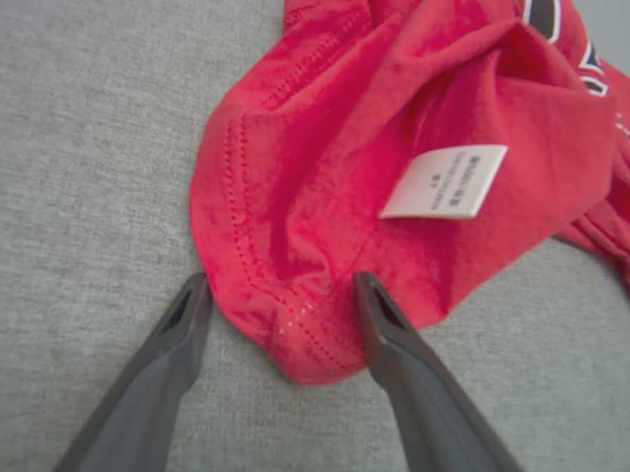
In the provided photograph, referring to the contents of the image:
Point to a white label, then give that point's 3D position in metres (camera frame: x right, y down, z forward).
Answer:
[446, 180], at (0.039, -0.016, 0.107)

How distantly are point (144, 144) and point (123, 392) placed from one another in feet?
0.244

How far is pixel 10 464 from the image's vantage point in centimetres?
6.6

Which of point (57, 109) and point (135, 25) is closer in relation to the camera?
point (57, 109)

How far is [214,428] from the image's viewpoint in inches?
3.30

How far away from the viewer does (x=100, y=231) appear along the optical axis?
0.090 m

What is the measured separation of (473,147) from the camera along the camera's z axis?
10.9cm

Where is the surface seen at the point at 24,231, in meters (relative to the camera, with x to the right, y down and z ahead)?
(-0.073, -0.001, 0.083)

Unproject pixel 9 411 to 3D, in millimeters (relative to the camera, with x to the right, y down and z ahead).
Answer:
(-67, 39, 69)

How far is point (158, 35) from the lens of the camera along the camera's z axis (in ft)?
0.419

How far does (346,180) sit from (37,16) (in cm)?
11.7

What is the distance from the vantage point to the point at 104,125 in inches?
4.07

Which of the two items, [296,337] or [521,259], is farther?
[521,259]

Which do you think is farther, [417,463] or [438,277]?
[438,277]

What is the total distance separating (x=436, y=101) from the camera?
128 millimetres

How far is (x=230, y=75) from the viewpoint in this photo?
13.3cm

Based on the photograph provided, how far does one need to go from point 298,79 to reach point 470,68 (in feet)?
0.192

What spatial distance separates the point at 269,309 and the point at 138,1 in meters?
0.129
